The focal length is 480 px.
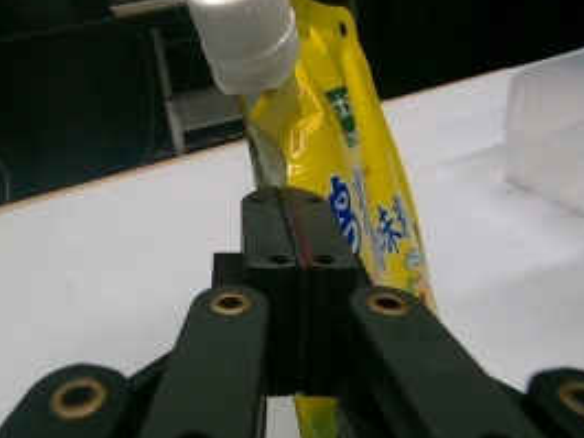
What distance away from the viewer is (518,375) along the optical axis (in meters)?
0.270

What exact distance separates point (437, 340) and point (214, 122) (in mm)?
1793

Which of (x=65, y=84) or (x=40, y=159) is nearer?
(x=65, y=84)

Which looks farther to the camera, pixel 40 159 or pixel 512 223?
pixel 40 159

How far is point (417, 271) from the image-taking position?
17.6 centimetres

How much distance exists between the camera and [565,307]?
1.013ft

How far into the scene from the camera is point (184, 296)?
0.341m

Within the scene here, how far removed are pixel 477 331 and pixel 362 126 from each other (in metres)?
0.184

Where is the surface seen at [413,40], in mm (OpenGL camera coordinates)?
(428, 639, -1745)

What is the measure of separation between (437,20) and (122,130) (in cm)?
114.9

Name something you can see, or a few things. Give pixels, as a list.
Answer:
- pouch (366, 210)
- cap (241, 12)

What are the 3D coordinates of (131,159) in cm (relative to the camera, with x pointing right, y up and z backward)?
(-60.3, 22.3, -173.0)

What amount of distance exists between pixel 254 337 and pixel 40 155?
190.5 centimetres

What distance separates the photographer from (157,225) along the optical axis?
1.401ft

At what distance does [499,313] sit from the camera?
307mm

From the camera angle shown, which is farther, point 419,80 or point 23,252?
point 419,80

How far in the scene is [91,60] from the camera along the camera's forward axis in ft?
4.800

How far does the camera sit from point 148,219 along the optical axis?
1.438ft
